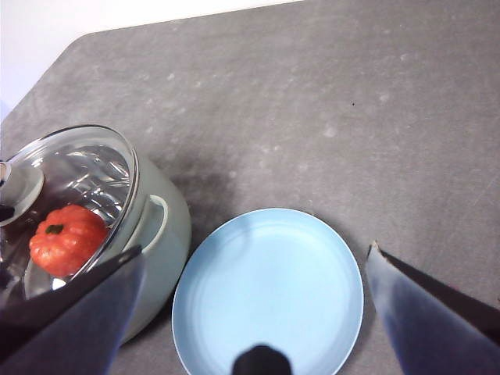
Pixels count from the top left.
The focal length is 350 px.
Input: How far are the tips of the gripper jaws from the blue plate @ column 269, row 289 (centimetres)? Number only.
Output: 26.3
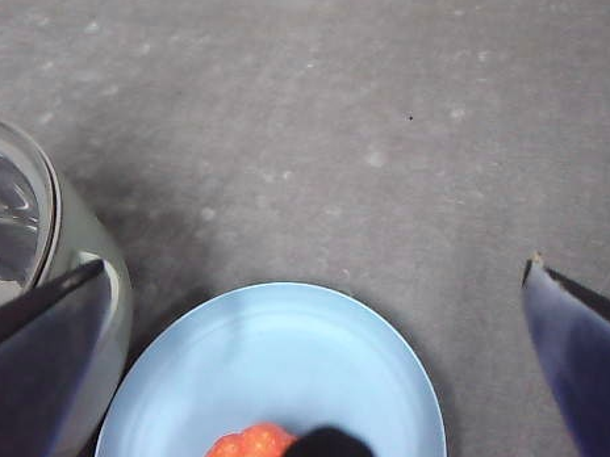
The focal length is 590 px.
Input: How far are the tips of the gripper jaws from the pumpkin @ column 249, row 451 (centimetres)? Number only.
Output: 21.2
